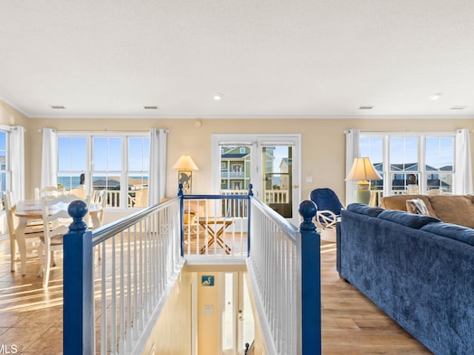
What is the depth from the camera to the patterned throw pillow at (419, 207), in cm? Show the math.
Edges: (406, 207), (427, 208)
Real span across the view ≈ 25.7 cm
Span in pixels = √((427 - 406)² + (208 - 207)²) = 21 px
Focal length ≈ 310 px
Distance from the camera = focal length · real span / span in pixels = 310 · 25.7 / 21 = 379.4 cm
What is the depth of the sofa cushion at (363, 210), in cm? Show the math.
Edges: (347, 206), (381, 213)
Real span across the view ≈ 34.4 cm
Span in pixels = √((381 - 347)² + (213 - 206)²) = 35 px
Distance from the camera = focal length · real span / span in pixels = 310 · 34.4 / 35 = 304.7 cm
